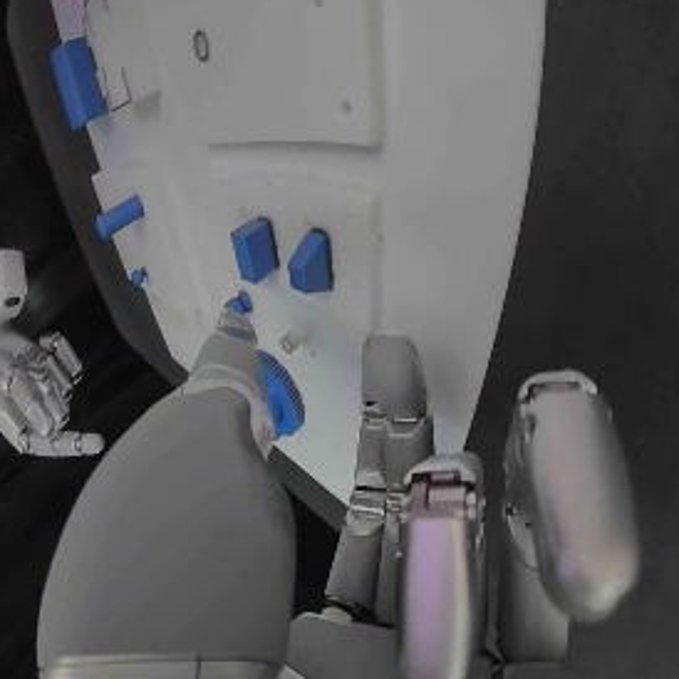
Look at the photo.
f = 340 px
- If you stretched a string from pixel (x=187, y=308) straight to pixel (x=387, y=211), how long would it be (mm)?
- 221mm
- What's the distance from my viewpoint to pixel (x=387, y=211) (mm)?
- 125mm
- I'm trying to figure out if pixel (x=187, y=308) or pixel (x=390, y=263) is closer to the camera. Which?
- pixel (x=390, y=263)
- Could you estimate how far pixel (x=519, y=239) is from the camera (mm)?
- 100mm
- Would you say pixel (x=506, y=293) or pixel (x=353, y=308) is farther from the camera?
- pixel (x=353, y=308)
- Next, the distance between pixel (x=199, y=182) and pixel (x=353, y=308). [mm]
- 124mm
